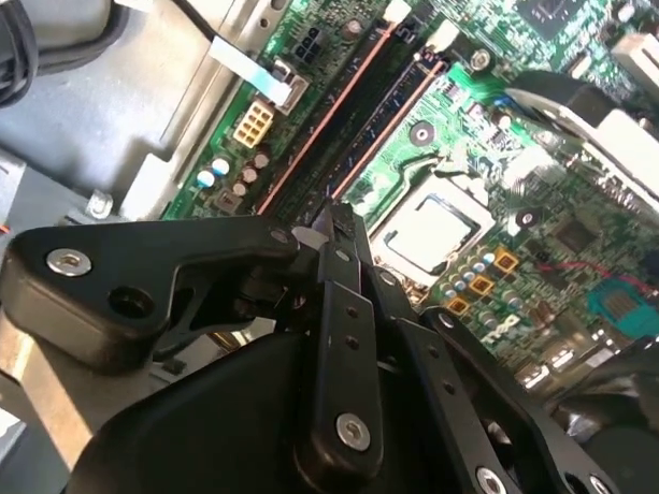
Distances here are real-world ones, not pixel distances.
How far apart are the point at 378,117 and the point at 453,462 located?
143 millimetres

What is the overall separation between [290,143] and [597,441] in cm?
19.6

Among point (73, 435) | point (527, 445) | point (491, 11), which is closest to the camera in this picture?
point (73, 435)

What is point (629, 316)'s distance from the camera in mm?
226

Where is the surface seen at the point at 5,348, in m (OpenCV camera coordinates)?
(-0.053, 0.017, 0.068)

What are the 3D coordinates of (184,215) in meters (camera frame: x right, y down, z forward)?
(-0.075, -0.016, 0.220)

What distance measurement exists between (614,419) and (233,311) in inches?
7.43

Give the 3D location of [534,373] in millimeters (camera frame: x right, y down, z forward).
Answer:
(134, 82, 277)

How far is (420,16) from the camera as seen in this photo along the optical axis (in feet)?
0.52

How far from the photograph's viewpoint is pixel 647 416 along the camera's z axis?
185 mm

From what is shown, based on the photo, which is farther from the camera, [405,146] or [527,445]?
[405,146]

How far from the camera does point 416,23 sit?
6.41 inches

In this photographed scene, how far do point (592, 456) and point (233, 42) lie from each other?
9.89 inches

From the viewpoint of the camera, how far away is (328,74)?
184 millimetres

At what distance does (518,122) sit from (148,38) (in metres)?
0.18

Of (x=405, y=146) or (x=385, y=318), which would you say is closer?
(x=385, y=318)

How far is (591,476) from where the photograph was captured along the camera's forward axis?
0.271 ft

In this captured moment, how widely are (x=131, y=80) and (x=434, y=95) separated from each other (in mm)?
144

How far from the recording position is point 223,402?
0.214ft

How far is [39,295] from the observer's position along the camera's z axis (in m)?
0.06

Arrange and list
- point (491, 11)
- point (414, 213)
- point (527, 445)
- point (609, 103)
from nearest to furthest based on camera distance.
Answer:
point (527, 445), point (609, 103), point (491, 11), point (414, 213)

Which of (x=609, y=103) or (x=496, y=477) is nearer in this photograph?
(x=496, y=477)

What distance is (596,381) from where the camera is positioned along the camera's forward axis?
21.0 cm
